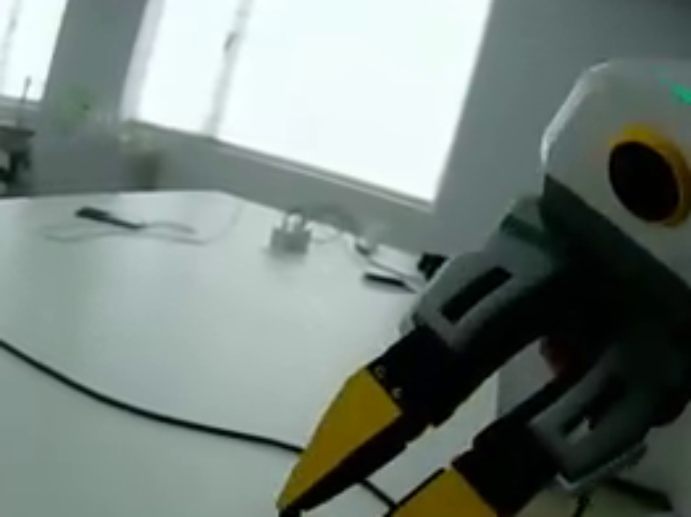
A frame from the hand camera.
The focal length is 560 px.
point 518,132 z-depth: 224.9 centimeters
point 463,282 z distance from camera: 18.0 centimeters
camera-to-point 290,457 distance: 51.0 centimeters
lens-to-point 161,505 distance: 38.4 centimeters
